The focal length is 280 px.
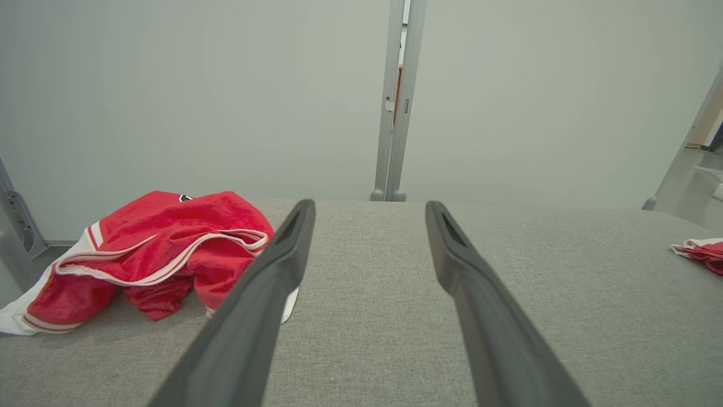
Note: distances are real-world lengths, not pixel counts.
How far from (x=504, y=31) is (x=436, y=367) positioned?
749 millimetres

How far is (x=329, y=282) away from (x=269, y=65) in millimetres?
557

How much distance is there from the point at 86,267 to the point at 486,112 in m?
0.818

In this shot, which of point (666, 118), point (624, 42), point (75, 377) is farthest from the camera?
point (666, 118)

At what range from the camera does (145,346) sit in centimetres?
21.9

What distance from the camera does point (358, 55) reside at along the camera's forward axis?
2.145ft

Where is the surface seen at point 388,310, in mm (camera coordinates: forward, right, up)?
(264, 27, -112)

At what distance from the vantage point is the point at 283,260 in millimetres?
76

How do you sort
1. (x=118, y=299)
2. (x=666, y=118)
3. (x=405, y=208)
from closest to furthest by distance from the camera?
(x=118, y=299) → (x=405, y=208) → (x=666, y=118)

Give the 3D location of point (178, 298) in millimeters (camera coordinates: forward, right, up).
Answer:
(252, -170, -98)

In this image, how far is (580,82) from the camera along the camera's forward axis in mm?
727

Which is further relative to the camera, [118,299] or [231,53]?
[231,53]

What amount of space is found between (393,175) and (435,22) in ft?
1.284

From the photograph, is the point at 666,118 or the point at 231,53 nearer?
the point at 231,53

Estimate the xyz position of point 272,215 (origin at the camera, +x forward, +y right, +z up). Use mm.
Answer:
(411, -131, -32)

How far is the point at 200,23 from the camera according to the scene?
589mm

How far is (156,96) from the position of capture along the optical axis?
2.103ft

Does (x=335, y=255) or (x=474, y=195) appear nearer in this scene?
(x=335, y=255)

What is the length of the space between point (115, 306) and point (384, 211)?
0.344 meters

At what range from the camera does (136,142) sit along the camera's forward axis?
26.78 inches

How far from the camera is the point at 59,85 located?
0.601 metres

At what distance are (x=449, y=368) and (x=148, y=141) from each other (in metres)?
0.811

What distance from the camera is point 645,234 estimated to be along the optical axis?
0.437m
